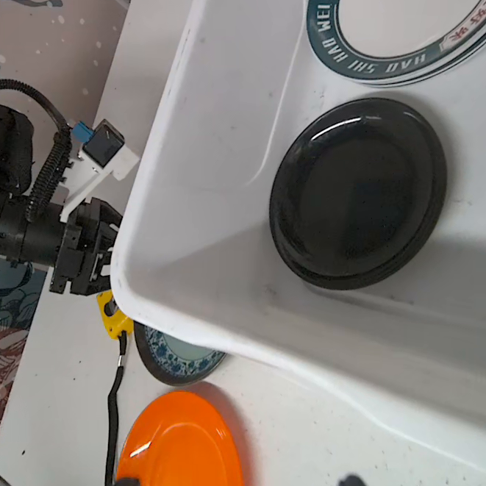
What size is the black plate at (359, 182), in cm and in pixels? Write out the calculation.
Actual size ≈ 14.9 cm
Edge pixels: (304, 279), (411, 108)
Size in the image = sqrt((411 - 304)^2 + (279 - 108)^2) = 202 px
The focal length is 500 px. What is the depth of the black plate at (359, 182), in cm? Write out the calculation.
Distance from the camera = focal length * actual size / size in the image = 500 * 14.9 / 202 = 36.9 cm
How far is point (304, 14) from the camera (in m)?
0.463
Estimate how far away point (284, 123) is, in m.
0.450
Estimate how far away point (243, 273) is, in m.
0.418
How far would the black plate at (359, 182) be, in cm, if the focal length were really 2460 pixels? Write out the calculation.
Distance from the camera = focal length * actual size / size in the image = 2460 * 14.9 / 202 = 181.5 cm
